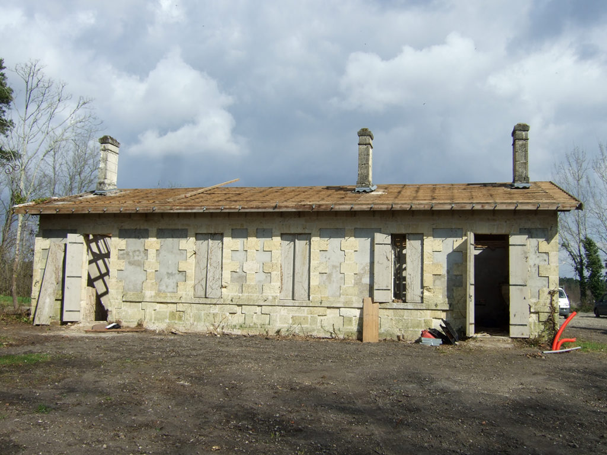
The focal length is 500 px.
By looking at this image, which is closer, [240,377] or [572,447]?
[572,447]

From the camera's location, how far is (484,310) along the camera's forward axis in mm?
15164

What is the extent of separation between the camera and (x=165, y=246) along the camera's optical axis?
12.4 m

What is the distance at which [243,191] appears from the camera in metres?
14.4

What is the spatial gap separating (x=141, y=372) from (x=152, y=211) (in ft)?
17.8

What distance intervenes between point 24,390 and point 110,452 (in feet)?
9.02

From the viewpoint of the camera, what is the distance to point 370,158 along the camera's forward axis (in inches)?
530

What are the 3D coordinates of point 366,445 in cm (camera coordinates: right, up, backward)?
(57, -197, -454)

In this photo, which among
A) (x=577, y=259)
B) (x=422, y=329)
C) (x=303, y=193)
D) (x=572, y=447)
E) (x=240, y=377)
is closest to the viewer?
(x=572, y=447)

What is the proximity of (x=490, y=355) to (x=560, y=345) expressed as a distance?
1.71m

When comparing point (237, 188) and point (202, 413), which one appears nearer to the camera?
point (202, 413)

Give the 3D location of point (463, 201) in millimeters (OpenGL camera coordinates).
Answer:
(3430, 566, -10820)

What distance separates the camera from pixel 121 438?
471 cm

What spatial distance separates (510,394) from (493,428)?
158cm

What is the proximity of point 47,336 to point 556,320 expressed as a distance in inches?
430

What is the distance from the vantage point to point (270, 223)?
470 inches

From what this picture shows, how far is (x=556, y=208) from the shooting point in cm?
1016

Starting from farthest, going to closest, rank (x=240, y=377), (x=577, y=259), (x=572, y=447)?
(x=577, y=259) > (x=240, y=377) > (x=572, y=447)

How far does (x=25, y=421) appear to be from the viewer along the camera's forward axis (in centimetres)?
513

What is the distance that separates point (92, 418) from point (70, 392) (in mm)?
1222

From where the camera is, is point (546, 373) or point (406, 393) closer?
point (406, 393)

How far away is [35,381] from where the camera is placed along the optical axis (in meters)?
6.82

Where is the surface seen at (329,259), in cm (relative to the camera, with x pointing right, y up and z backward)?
(61, -74, -1158)
